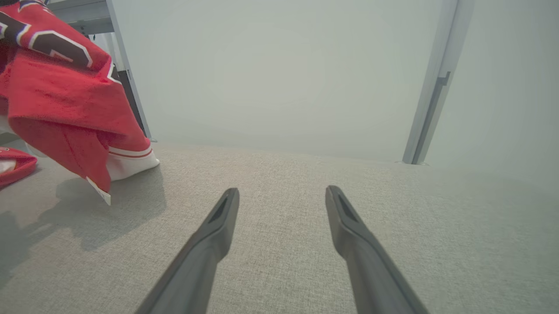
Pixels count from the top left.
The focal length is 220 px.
camera to the spot at (46, 79) distance pls
Roughly is fine. Spell it out.
one hundred sixty-two millimetres
How far does the camera sit from the spot at (294, 157)? Roughly is fine. Spell it out.
four hundred eleven millimetres
What is the distance between the camera and the spot at (341, 117)? Roughly is fine. Spell it out.
six hundred seventy-two millimetres
Find how much deeper the spot at (481, 101) is than the spot at (129, 174) in this image. Roughly is fine. Spell it out.
two hundred thirty millimetres
Figure out whether the spot at (481, 100) or the spot at (470, 239) is nearer the camera.
the spot at (470, 239)
Measure how far the spot at (470, 239) and the spot at (481, 101) are from each other. Roughly is fine. Spell it out.
five hundred forty-four millimetres
How far are the spot at (294, 157) and the spot at (129, 174) from each other? Roughly is fine. Spell it out.
two hundred seventy-two millimetres
